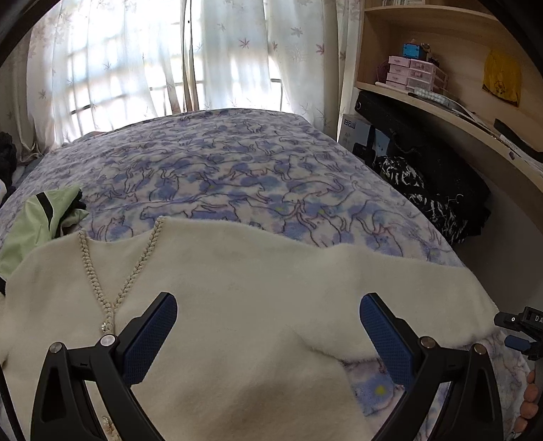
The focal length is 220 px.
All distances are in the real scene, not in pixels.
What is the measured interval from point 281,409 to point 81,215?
531 millimetres

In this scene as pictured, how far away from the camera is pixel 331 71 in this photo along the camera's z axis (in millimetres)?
910

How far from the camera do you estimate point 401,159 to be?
827 millimetres

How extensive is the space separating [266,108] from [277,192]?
939mm

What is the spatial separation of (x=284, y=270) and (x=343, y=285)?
8.4 centimetres

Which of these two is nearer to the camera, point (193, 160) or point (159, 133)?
point (193, 160)

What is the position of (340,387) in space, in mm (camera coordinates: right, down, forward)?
(77, 180, 177)

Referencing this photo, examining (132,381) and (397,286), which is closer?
(132,381)

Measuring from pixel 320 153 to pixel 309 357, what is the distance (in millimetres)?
532

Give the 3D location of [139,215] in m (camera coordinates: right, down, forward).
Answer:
(-0.263, -0.014, 0.381)

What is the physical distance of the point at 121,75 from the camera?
773mm

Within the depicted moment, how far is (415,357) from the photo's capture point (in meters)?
0.054

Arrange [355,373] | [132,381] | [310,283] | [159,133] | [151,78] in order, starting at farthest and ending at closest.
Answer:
[151,78] > [159,133] > [310,283] > [355,373] > [132,381]

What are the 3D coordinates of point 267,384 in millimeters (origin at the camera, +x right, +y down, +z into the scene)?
(-3, 168, 179)

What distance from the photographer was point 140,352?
0.063 meters

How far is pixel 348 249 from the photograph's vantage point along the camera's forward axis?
32.2 cm

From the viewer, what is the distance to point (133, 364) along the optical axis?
0.185 feet

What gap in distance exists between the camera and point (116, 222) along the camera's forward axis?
1.189ft

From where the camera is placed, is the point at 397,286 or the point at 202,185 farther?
the point at 202,185

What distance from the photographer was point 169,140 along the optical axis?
68.2 cm

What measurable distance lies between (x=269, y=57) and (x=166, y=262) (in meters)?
1.171

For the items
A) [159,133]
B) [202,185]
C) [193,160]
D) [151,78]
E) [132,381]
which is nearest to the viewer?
[132,381]

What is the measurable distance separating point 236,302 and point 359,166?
1.652 ft
